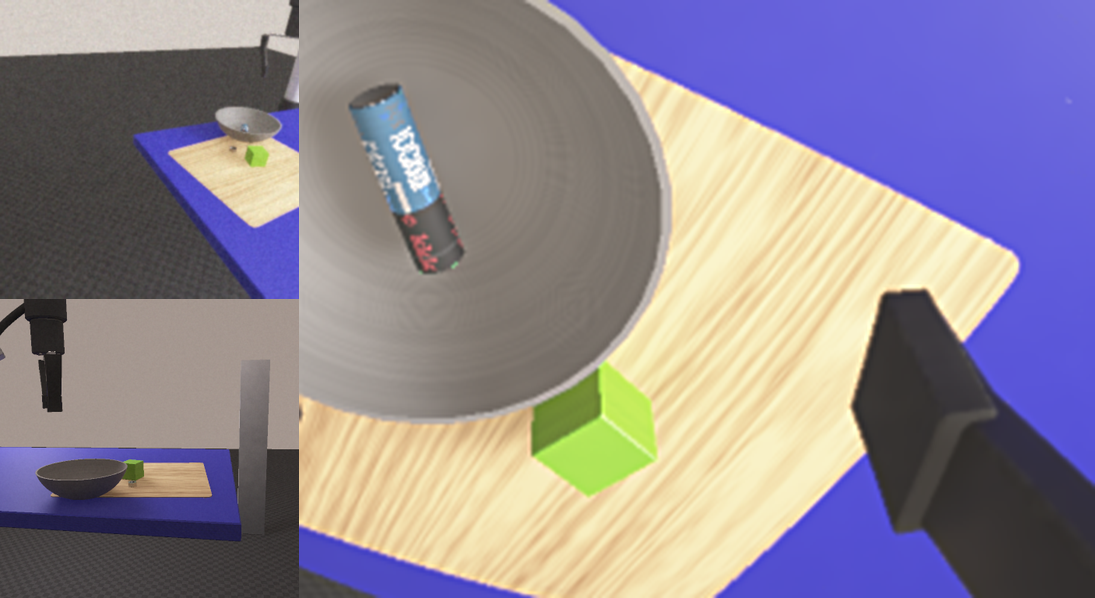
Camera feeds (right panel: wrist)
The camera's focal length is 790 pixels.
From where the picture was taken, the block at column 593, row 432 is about 0.298 metres away.
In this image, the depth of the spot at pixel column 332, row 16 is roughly 0.207 metres.
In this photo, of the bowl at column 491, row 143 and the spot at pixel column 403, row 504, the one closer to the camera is the bowl at column 491, row 143.
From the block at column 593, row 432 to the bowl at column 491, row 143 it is 0.115 metres.
